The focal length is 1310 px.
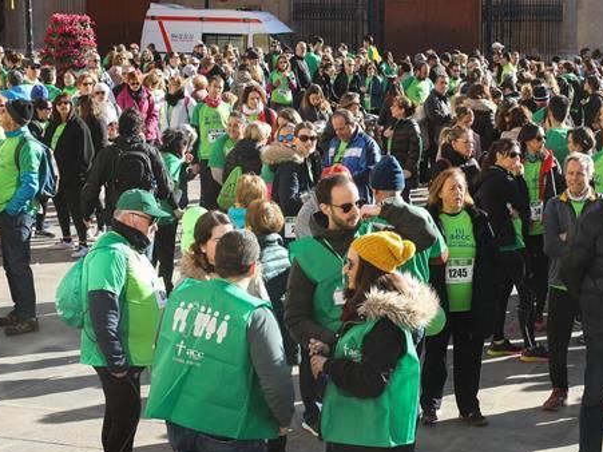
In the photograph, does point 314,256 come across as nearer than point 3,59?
Yes

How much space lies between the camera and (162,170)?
10735 mm

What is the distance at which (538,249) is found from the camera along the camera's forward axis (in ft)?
33.1

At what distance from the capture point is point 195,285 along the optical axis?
5.55 m

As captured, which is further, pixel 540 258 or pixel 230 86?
pixel 230 86

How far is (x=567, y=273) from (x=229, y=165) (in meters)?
4.07

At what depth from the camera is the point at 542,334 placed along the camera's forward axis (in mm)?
10306

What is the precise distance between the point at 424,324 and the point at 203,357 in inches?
36.4

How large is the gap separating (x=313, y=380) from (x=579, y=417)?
2004 millimetres

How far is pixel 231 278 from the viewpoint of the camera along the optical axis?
5.47 metres

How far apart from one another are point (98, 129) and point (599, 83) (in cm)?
628

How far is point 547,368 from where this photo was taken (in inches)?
374

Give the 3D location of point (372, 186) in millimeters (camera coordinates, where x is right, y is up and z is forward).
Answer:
(482, 268, 8906)

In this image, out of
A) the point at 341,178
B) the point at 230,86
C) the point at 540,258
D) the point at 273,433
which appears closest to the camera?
the point at 273,433

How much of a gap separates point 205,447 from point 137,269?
1347mm

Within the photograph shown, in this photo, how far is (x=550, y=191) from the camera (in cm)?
1007

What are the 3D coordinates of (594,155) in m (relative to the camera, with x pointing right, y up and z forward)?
(2.37, 0.56, 10.44)

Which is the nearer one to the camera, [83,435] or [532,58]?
[83,435]

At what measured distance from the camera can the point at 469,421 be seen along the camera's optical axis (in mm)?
8188

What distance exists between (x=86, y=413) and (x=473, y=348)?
247cm

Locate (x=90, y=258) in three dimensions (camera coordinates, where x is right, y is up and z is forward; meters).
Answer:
(-1.01, -0.16, 6.47)

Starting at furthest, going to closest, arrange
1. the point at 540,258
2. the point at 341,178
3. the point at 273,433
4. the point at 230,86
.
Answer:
1. the point at 230,86
2. the point at 540,258
3. the point at 341,178
4. the point at 273,433

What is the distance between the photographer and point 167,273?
1134cm
